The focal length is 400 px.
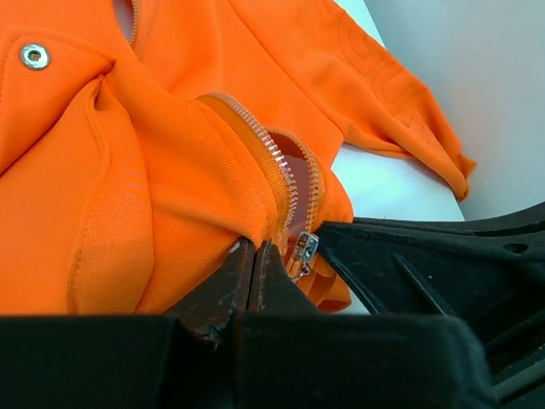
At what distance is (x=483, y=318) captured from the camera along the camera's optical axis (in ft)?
0.536

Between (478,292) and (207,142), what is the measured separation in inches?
4.90

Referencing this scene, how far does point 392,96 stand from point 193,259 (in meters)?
0.538

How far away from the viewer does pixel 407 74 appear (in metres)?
0.623

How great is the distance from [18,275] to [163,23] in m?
0.245

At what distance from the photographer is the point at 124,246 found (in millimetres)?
151

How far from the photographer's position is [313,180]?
0.535 feet

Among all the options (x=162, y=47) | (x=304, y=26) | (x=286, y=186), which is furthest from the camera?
(x=304, y=26)

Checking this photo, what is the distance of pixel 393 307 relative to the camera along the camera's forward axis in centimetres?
17.0

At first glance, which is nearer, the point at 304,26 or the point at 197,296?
the point at 197,296

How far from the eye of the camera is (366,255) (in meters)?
0.171

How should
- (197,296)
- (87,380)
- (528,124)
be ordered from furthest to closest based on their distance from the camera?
(528,124) > (197,296) > (87,380)

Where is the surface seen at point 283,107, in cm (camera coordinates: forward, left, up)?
(41.7, -1.1, 10.1)

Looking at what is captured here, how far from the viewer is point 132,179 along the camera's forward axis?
16.3cm

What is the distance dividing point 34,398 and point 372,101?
0.542 m

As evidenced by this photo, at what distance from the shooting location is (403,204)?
544 mm

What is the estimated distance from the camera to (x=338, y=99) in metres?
0.489

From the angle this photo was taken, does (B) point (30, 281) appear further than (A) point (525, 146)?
No

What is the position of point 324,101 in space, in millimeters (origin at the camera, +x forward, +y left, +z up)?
(458, -59, 116)

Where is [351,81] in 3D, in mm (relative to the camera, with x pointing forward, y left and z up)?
(510, -101, 156)

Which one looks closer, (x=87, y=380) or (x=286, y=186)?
(x=87, y=380)

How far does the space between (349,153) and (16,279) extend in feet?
1.308

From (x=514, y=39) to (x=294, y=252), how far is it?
1.999 feet
